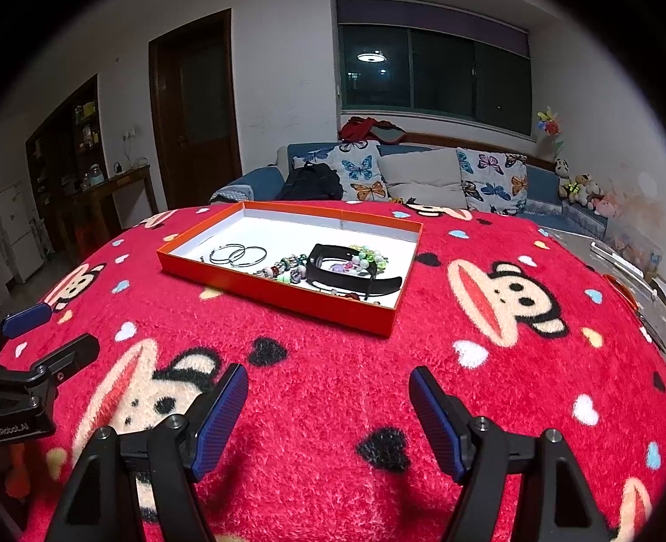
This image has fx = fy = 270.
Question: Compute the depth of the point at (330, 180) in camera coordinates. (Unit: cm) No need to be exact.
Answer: Approximately 153 cm.

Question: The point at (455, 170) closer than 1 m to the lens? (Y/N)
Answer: N.

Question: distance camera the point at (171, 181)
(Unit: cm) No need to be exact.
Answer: Approximately 215 cm.

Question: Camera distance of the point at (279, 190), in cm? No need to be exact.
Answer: Approximately 177 cm.

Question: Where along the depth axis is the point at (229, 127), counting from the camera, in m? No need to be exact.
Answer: Approximately 1.97 m.

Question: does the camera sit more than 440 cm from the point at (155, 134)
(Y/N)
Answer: N.

